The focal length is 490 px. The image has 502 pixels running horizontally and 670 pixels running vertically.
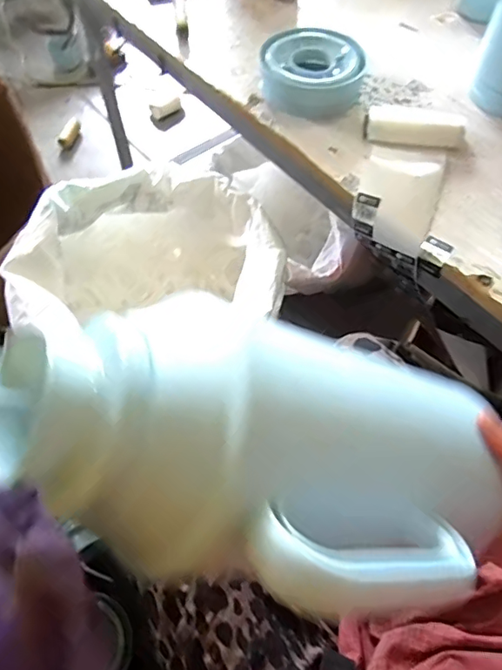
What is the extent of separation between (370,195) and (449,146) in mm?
153

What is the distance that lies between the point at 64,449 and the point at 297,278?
80.3cm

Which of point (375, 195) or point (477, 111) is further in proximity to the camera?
point (477, 111)

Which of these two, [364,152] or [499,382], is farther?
[499,382]

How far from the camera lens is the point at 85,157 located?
5.119 feet

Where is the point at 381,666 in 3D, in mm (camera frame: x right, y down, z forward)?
(118, 300, 446)

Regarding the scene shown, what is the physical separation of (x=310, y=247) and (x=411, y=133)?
1.698ft

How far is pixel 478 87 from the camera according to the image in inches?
29.00

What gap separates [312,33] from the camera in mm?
727

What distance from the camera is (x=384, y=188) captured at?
606 millimetres

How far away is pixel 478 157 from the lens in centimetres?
66.5

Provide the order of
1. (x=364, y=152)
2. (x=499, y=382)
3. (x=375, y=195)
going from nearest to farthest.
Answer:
(x=375, y=195) < (x=364, y=152) < (x=499, y=382)

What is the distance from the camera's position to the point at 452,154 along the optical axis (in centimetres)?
66.8

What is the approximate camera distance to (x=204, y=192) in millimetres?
752

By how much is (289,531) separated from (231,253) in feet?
1.836

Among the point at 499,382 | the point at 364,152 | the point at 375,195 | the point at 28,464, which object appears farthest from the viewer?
the point at 499,382

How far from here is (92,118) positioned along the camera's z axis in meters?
1.603

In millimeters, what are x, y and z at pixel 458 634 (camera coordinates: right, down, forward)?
(186, 267, 441)

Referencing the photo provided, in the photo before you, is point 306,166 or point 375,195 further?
point 306,166

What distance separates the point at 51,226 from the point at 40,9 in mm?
1823

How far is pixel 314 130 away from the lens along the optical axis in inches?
27.52

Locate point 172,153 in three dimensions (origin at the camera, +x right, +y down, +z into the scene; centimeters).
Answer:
(-24.8, -57.3, 156.6)

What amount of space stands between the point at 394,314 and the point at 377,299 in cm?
5.3
